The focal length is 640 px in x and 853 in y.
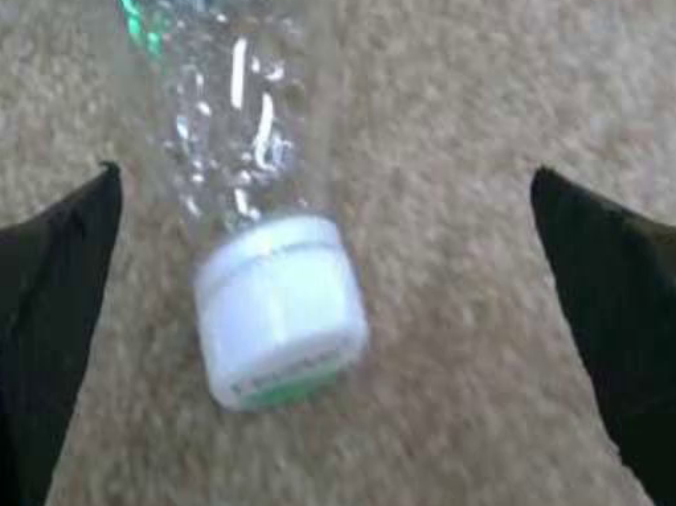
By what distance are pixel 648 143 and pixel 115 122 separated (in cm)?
15.1

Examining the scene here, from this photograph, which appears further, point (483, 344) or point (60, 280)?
point (483, 344)

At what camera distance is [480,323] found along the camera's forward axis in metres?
0.161

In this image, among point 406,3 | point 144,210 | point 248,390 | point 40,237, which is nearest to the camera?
point 40,237

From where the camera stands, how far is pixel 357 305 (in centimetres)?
12.8

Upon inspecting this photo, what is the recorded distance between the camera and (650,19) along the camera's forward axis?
0.715ft

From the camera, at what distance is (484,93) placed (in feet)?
0.638

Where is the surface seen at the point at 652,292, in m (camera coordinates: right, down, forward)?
(0.047, 0.004, 0.103)

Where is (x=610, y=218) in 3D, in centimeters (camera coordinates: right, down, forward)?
(4.5, -0.5, 11.3)

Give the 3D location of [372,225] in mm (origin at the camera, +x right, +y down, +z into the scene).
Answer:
(8, -6, 168)

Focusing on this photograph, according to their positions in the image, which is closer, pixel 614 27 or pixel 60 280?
pixel 60 280

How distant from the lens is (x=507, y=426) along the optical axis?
15.3 cm

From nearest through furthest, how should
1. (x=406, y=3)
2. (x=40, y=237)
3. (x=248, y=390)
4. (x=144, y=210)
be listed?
1. (x=40, y=237)
2. (x=248, y=390)
3. (x=144, y=210)
4. (x=406, y=3)

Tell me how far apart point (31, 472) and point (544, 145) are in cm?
15.1

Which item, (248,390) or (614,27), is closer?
(248,390)

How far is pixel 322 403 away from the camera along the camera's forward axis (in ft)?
0.474

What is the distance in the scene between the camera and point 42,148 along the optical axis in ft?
0.514

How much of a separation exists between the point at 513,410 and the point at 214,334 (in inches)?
2.86

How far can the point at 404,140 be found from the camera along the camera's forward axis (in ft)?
0.597

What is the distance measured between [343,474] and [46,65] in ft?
0.368

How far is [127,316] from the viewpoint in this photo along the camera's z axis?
0.144 m

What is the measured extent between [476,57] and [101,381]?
131mm

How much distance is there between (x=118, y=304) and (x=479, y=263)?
3.52 inches
